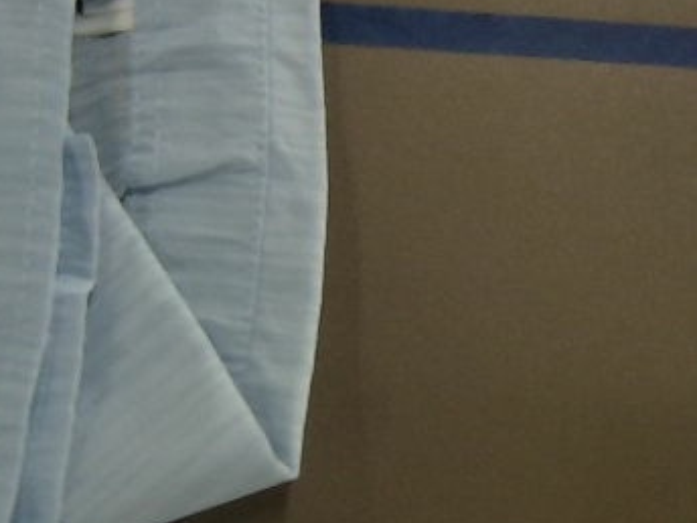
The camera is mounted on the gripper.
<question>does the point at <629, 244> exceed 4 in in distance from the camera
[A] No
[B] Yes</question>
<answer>[B] Yes</answer>
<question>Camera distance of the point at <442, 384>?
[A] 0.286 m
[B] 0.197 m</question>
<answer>[B] 0.197 m</answer>
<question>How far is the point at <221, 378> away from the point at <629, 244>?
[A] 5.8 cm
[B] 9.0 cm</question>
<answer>[B] 9.0 cm</answer>
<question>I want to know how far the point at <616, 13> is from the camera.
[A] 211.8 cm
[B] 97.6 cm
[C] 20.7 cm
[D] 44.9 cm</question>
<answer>[C] 20.7 cm</answer>
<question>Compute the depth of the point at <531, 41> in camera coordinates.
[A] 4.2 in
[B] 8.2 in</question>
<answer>[B] 8.2 in</answer>
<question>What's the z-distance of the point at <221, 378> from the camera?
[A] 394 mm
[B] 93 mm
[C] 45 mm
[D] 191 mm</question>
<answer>[D] 191 mm</answer>
